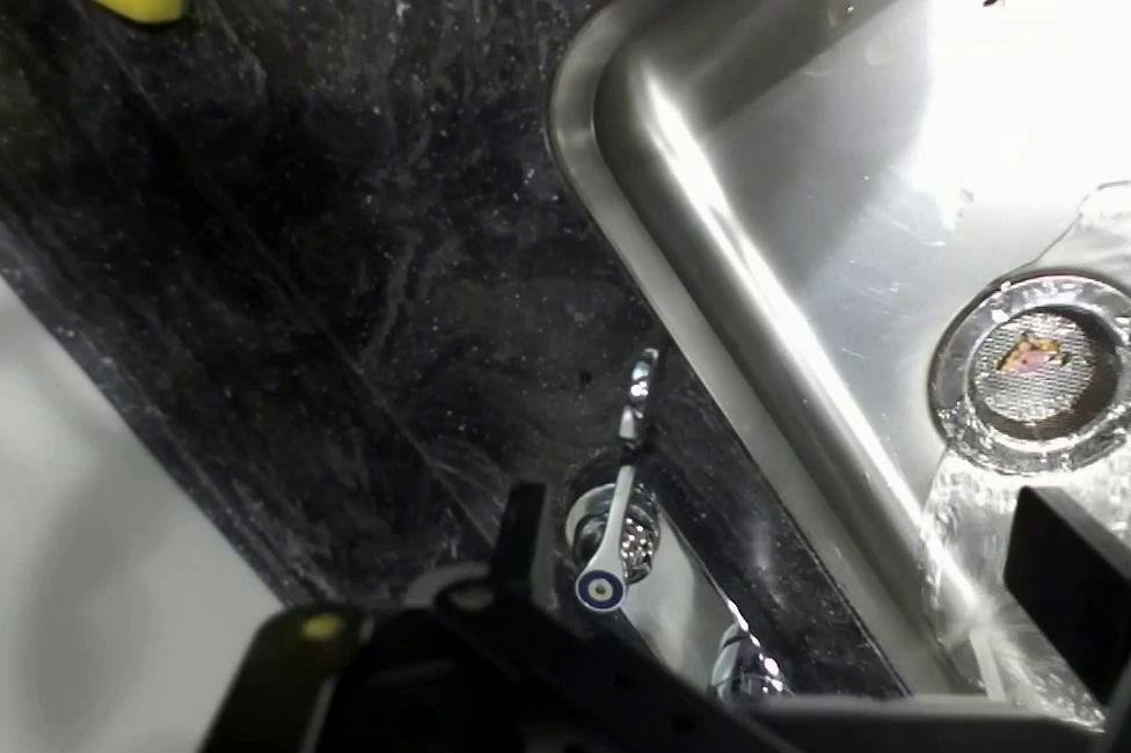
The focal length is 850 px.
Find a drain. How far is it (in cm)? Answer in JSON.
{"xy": [1046, 357], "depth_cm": 46.6}
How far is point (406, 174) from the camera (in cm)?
32.1
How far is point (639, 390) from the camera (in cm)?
34.0
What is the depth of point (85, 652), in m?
0.214
